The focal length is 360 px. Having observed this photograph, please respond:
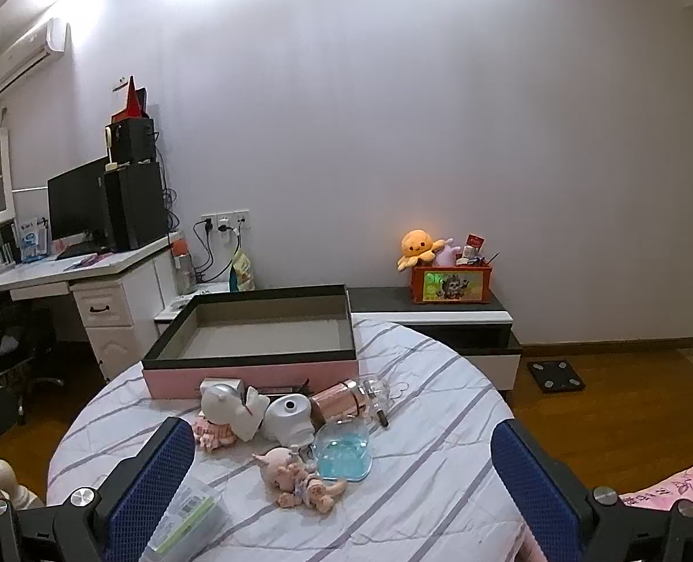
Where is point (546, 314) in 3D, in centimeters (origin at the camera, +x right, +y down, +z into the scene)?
(104.0, 14.8, 163.1)

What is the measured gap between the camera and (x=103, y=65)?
4.425 ft

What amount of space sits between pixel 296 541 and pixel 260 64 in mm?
1688

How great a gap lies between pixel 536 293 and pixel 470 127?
2.827 ft

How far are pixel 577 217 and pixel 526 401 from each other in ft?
3.027

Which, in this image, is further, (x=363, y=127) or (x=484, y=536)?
(x=363, y=127)

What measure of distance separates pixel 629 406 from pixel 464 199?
1.279 meters

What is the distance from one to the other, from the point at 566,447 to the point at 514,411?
29.4 centimetres

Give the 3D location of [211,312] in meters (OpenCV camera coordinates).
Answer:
(-0.245, 0.053, 0.613)

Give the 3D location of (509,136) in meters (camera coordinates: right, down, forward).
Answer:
(0.727, -0.671, 1.391)

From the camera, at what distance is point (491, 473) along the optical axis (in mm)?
275

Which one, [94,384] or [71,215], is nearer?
[71,215]

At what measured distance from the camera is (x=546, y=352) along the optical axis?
168.2 centimetres

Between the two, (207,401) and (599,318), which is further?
(599,318)

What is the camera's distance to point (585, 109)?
1.298 meters

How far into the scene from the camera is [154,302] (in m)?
1.374

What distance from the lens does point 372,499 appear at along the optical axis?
0.264 m

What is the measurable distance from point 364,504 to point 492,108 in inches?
62.95

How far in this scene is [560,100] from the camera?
1306 mm

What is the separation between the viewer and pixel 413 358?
48.2 cm

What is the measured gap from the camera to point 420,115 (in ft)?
4.601

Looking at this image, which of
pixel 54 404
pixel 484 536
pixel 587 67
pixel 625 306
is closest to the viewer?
pixel 484 536

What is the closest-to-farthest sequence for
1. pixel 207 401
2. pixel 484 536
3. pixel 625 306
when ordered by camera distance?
pixel 484 536
pixel 207 401
pixel 625 306
